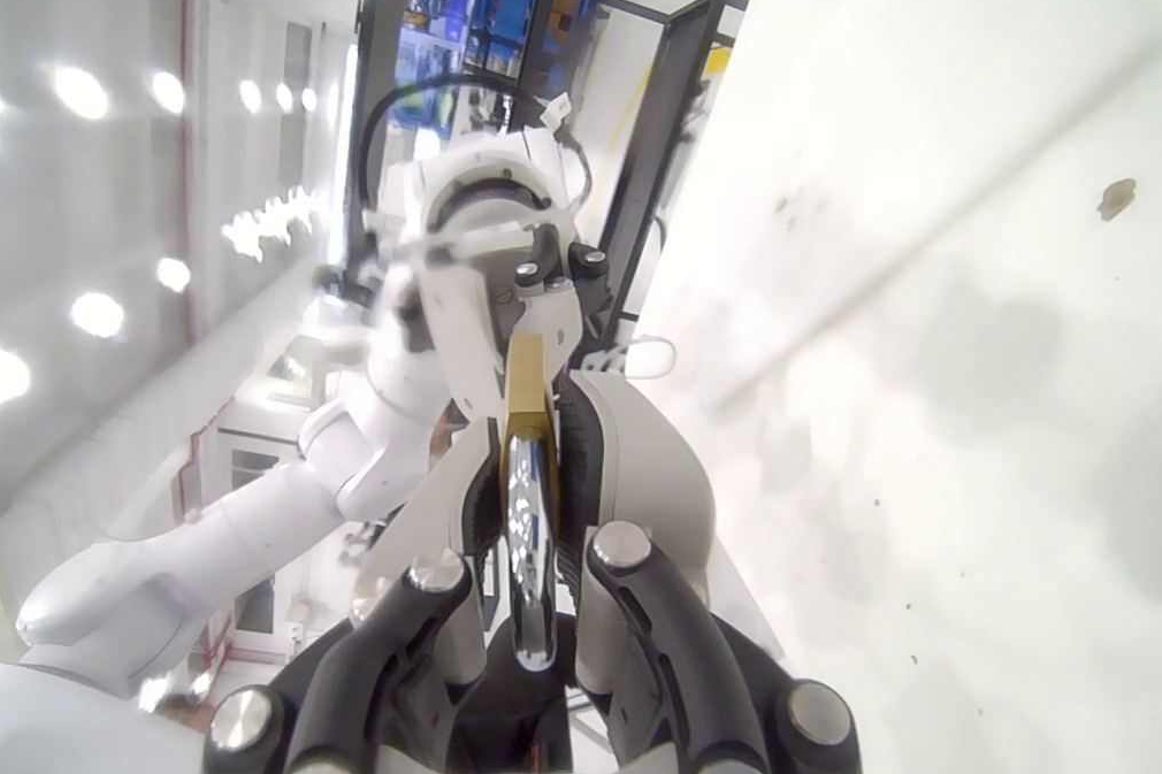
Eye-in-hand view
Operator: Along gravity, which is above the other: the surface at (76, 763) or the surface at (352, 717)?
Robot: the surface at (76, 763)
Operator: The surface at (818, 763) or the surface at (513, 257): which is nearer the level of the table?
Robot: the surface at (818, 763)
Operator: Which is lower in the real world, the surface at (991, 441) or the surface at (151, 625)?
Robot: the surface at (991, 441)
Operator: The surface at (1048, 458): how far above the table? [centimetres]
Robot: 0.0 cm
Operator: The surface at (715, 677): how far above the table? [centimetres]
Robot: 16.9 cm
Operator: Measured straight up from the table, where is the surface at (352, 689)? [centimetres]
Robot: 21.4 cm
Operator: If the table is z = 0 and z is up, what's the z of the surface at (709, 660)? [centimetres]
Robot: 16.9 cm
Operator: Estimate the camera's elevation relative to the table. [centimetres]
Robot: 21.0 cm
